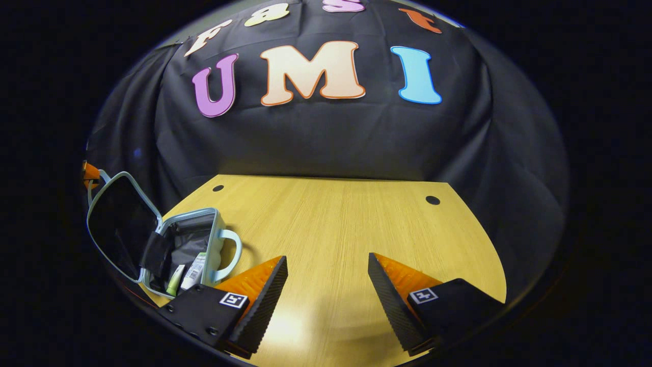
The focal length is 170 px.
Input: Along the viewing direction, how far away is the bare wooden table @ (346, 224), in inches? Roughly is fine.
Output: 17 in
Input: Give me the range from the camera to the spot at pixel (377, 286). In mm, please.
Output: 109 mm
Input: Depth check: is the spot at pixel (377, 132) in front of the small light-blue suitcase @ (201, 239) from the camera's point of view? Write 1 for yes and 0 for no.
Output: 0
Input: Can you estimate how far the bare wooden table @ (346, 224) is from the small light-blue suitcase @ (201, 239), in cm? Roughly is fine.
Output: 42 cm
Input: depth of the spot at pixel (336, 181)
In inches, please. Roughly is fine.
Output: 25 in
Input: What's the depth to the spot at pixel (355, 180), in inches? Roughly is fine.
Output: 25 in
